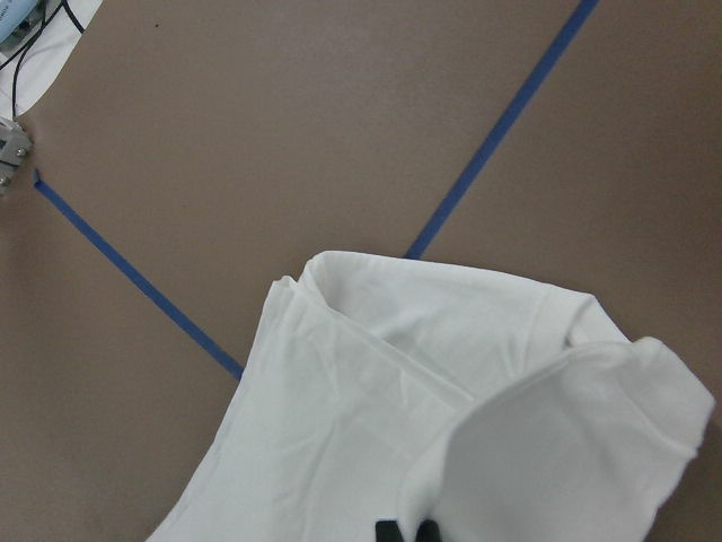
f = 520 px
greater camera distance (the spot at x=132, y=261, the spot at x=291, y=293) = spot at x=132, y=261
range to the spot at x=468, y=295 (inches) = 13.3
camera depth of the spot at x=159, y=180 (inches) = 17.6
